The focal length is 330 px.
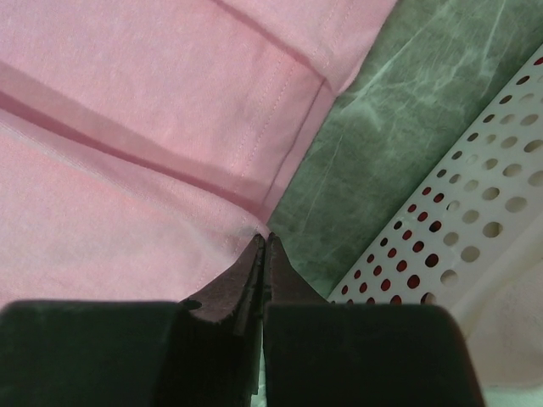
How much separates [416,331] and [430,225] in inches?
5.07

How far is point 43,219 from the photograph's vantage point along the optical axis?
0.464 feet

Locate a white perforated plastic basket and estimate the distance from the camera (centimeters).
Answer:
[450,245], 13.2 centimeters

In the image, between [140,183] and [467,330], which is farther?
[140,183]

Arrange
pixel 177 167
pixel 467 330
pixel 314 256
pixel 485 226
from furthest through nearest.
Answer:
pixel 314 256 > pixel 177 167 > pixel 485 226 > pixel 467 330

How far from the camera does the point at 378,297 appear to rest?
0.15 m

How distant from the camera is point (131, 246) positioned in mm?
154

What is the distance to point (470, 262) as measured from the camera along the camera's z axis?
0.394 feet

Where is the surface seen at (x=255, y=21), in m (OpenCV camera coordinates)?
(-0.009, -0.072, 0.133)

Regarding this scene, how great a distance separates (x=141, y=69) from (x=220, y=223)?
0.07 m

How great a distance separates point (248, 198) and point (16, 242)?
0.10 meters

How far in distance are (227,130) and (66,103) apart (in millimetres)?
65

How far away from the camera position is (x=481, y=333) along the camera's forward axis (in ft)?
0.28

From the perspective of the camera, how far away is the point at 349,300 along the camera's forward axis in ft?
0.56

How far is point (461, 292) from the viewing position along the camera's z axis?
11.3cm

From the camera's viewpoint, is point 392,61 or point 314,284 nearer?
point 392,61

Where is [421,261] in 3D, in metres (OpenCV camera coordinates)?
(0.061, 0.025, 0.141)

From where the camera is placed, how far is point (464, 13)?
15.5 centimetres
